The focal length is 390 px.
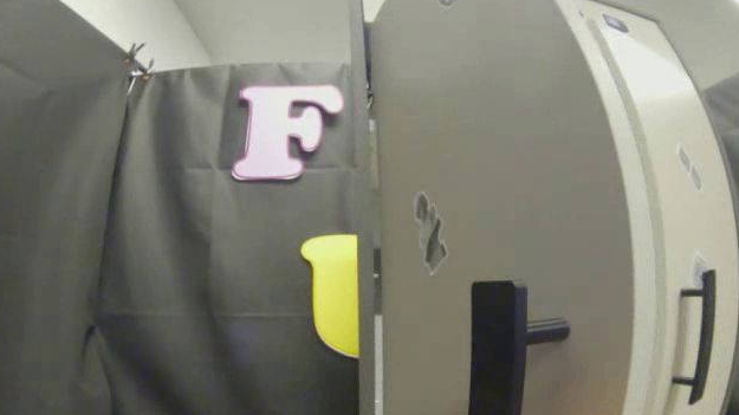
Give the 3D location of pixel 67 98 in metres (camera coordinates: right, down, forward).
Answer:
(-0.610, -0.292, 0.573)

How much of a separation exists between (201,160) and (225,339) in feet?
1.33

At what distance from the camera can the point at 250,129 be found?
764mm

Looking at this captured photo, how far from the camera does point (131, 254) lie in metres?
0.62

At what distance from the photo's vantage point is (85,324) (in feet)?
1.80

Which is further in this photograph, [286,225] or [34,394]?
[286,225]

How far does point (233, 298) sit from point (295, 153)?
35.7cm

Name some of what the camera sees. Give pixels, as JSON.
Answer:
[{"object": "open cabinet door", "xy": [498, 187]}, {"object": "black handle", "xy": [498, 370]}]

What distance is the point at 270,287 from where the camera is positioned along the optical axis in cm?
68.4

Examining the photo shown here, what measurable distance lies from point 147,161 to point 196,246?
0.23 metres

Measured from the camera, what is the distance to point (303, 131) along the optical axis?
0.80m

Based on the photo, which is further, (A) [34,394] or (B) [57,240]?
(B) [57,240]

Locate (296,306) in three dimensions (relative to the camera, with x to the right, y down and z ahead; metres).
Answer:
(-0.140, 0.214, 0.688)

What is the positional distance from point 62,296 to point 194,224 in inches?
12.24

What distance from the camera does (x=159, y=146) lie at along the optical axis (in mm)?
686

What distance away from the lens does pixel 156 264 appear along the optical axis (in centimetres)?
63.5

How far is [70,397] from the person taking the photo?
1.440 feet

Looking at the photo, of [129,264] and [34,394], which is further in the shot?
[129,264]
